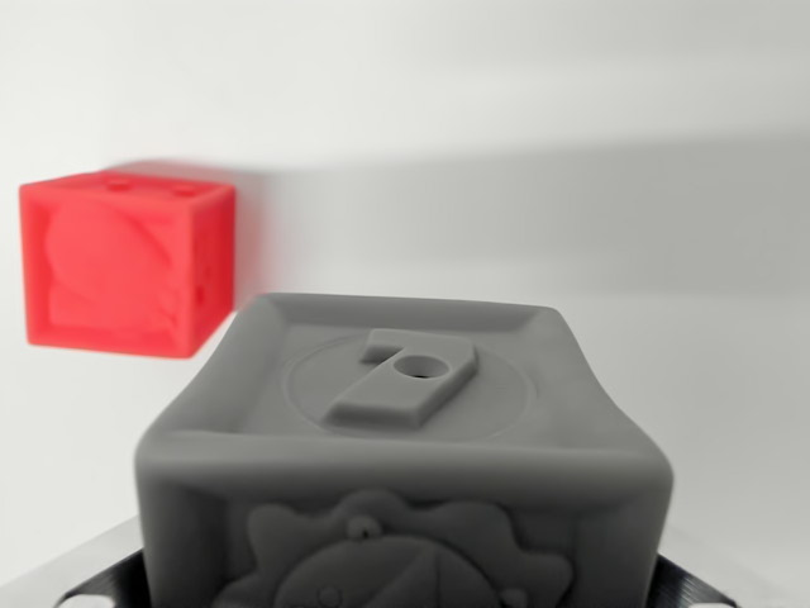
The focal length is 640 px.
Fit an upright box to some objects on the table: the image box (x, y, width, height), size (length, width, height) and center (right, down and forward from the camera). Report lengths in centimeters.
- red toy block: [20, 171, 215, 186]; [5.6, 5.4, 5.2]; [-9.5, -1.7, 23.4] cm

